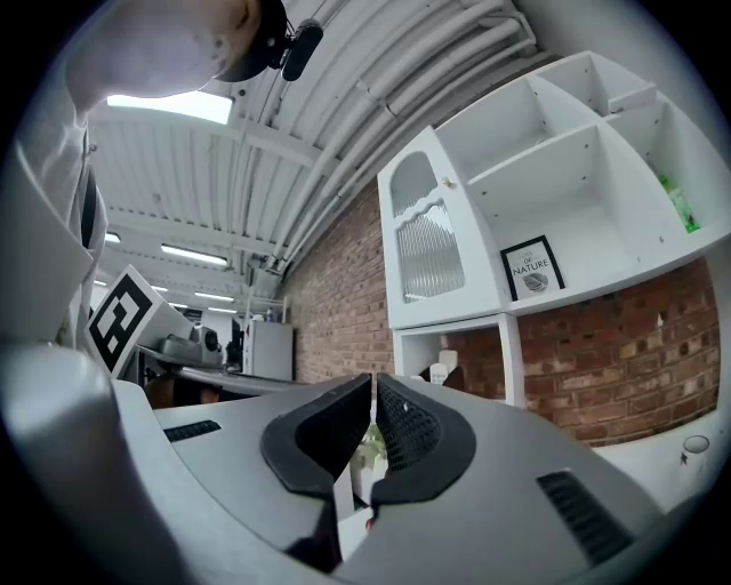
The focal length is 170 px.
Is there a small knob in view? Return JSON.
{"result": true}
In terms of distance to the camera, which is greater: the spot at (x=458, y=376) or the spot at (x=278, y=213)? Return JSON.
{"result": "spot at (x=278, y=213)"}
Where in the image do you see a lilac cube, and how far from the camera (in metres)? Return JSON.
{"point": null, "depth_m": null}
